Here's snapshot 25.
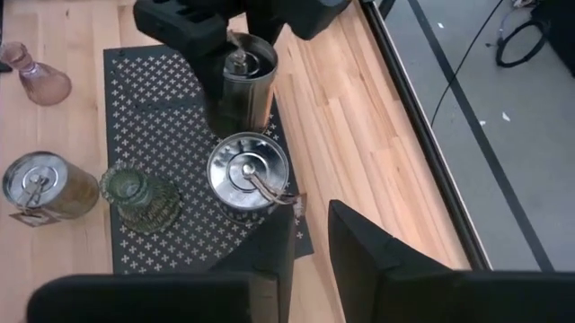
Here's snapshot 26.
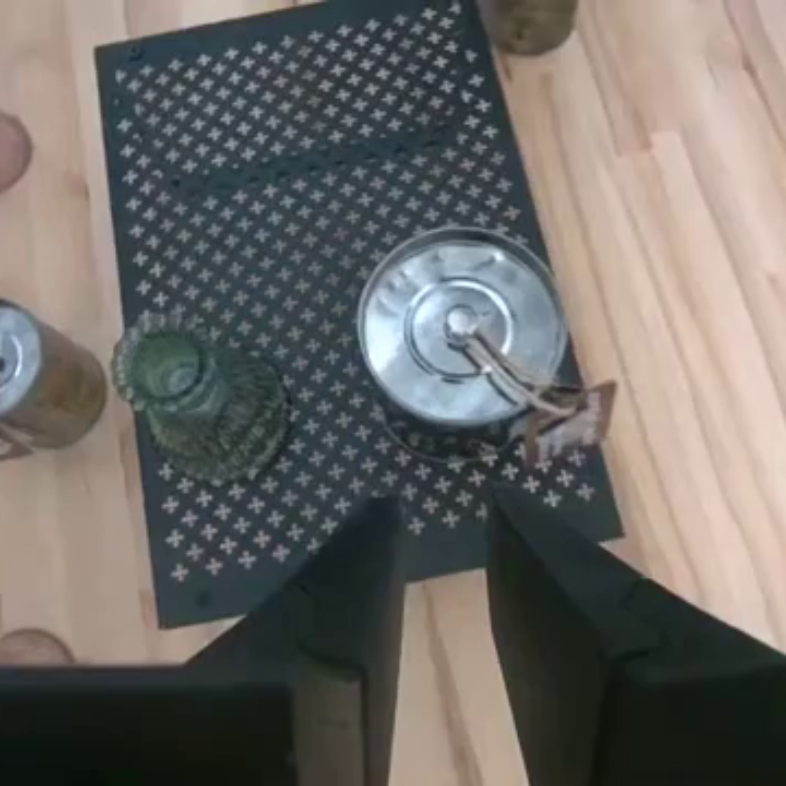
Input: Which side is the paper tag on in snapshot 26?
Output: right
